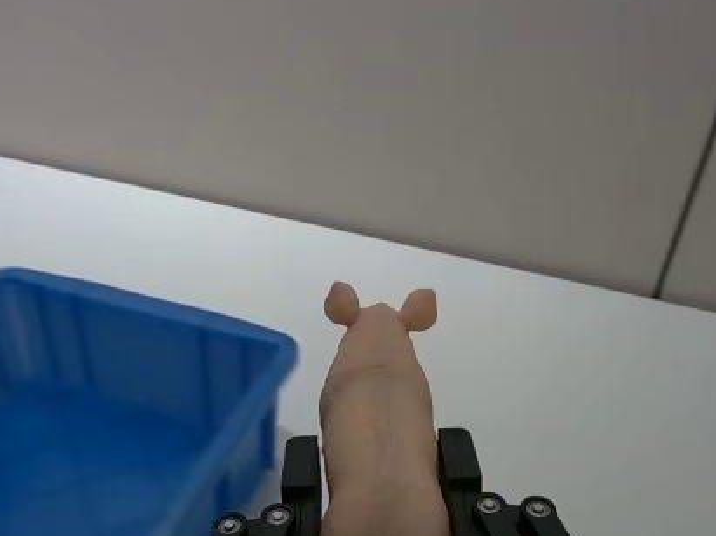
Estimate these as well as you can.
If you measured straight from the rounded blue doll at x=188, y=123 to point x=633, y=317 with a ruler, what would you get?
rounded blue doll not found
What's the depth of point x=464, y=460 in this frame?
152 millimetres
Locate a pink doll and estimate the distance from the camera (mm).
x=377, y=430, 152 millimetres
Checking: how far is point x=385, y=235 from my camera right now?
587 millimetres
